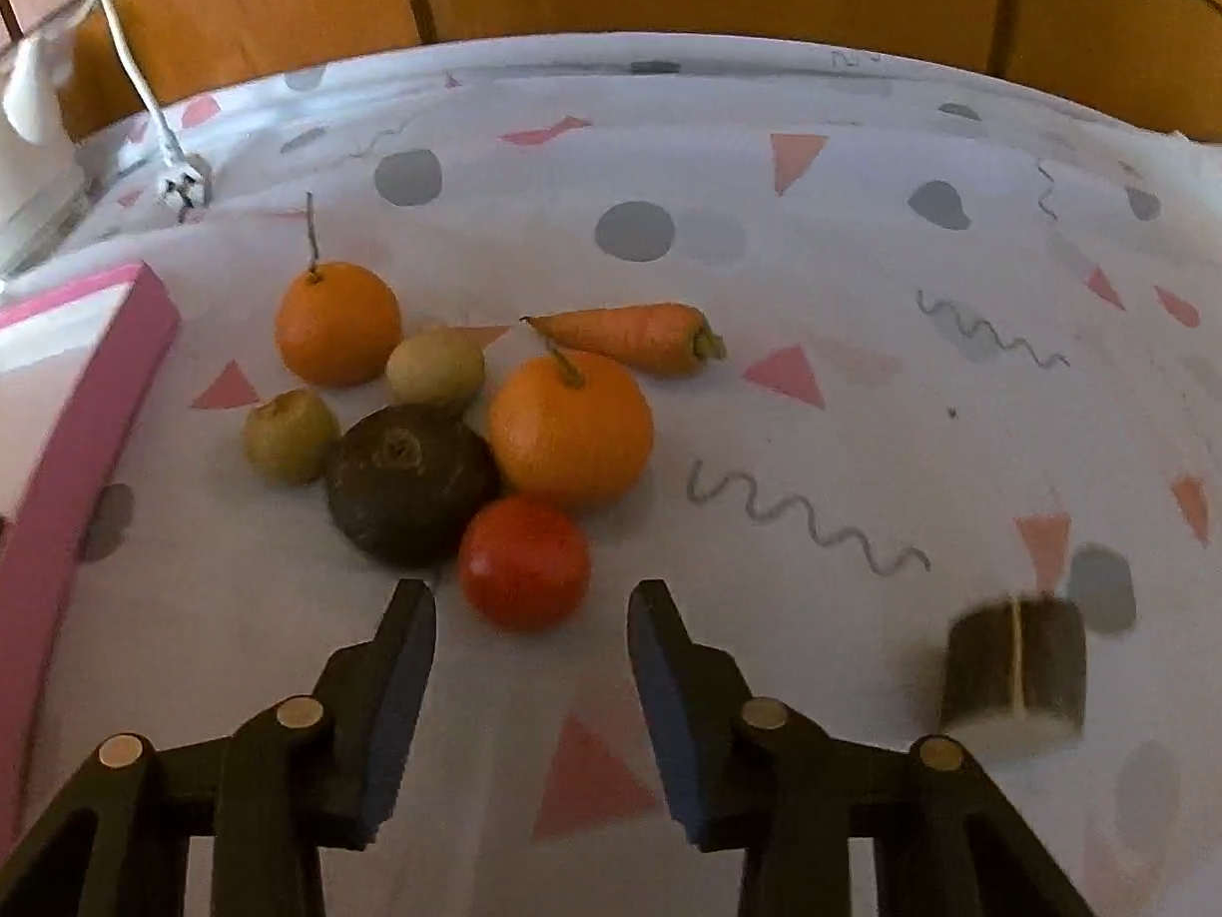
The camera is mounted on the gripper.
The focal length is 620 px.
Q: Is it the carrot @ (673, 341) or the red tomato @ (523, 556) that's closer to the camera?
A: It's the red tomato.
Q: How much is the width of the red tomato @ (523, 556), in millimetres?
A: It measures about 27 millimetres.
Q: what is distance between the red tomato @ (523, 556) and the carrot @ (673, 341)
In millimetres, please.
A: Just about 76 millimetres.
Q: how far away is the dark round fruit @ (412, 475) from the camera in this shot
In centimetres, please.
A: That's 13.9 centimetres.
